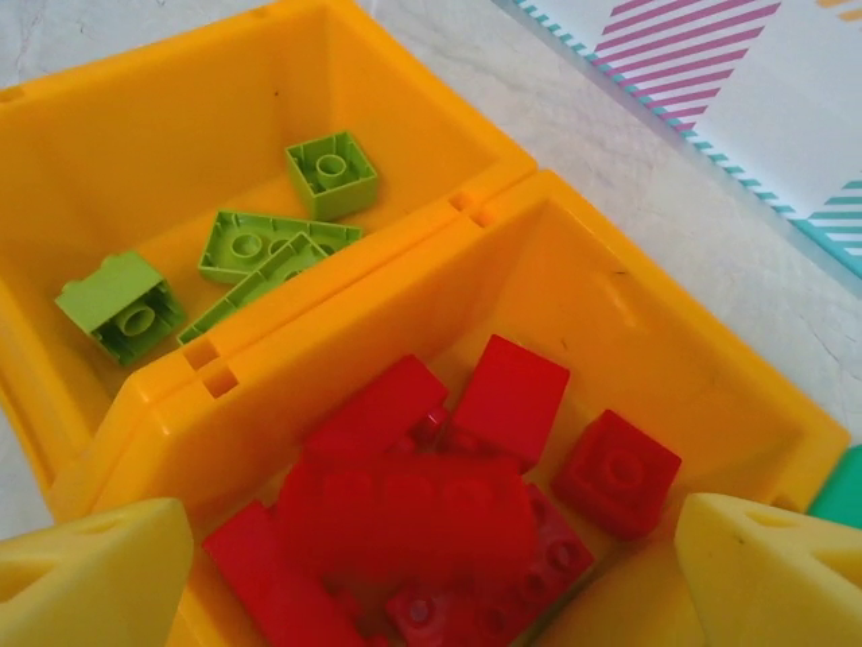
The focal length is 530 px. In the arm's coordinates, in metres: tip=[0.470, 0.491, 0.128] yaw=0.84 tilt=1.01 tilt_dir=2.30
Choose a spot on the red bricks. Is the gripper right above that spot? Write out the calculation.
Red bricks: pixel (404, 512)
Spot straight below the gripper: (392, 571)
Offset right in the picture ≈ 0.004 m
Offset up in the picture ≈ 0.015 m
Picture right, in the arm's axes = (cos(yaw), sin(yaw)) = (cos(0.84), sin(0.84)) = (0.667, 0.745)
Picture up, in the arm's axes = (-sin(yaw), cos(yaw)) = (-0.745, 0.667)
Move = offset right × picture right + offset up × picture up = 0.004 × (0.667, 0.745) + 0.015 × (-0.745, 0.667) = (-0.009, 0.013) m
Target = tip + move = (0.470, 0.491) + (-0.009, 0.013) = (0.461, 0.504) m
Length of the move = √((-0.009)² + 0.013²) = 0.016 m
Lined up (within 0.02 m)? 0.016 < 0.02, so yes
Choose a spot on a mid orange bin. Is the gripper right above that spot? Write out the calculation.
Mid orange bin: pixel (647, 290)
Spot straight below the gripper: (392, 571)
Offset right in the picture ≈ 0.071 m
Offset up in the picture ≈ 0.073 m
Picture right, in the arm's axes = (cos(yaw), sin(yaw)) = (cos(0.84), sin(0.84)) = (0.667, 0.745)
Picture up, in the arm's axes = (-sin(yaw), cos(yaw)) = (-0.745, 0.667)
Move = offset right × picture right + offset up × picture up = 0.071 × (0.667, 0.745) + 0.073 × (-0.745, 0.667) = (-0.007, 0.102) m
Target = tip + move = (0.470, 0.491) + (-0.007, 0.102) = (0.463, 0.593) m
Length of the move = √((-0.007)² + 0.102²) = 0.102 m
Lined up (within 0.02 m)? 0.102 ≥ 0.02, so no
